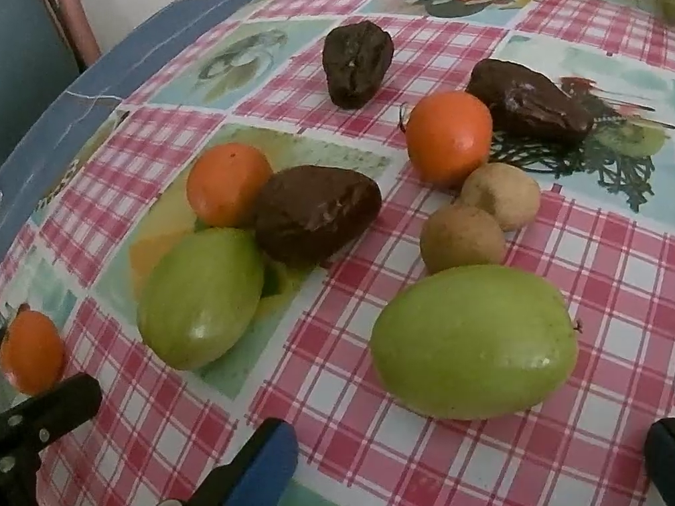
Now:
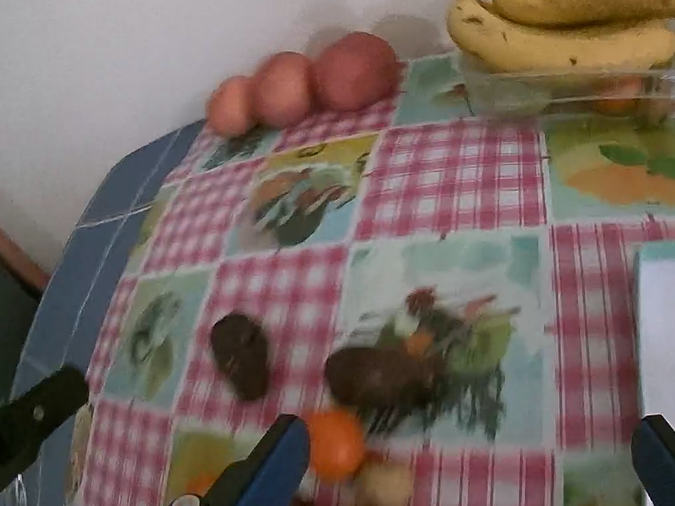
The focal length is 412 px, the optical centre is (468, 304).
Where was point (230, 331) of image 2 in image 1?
[361, 32]
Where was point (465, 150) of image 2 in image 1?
[635, 20]
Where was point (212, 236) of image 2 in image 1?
[348, 0]
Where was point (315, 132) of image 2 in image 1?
out of view
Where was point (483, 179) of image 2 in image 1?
[652, 39]
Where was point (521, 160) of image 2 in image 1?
out of view
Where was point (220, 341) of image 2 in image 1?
[344, 36]
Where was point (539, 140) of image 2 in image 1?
out of view
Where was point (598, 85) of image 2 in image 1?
out of view
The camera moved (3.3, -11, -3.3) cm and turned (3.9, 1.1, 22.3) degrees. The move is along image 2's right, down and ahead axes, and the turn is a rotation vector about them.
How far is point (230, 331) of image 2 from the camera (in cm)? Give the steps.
Match in image 1: (361, 32)
Lens distortion: too large to triangulate
Depth ≈ 20.8 cm
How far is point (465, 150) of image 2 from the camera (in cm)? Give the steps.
Match in image 1: (635, 20)
Lens distortion: too large to triangulate
Depth ≈ 27.6 cm
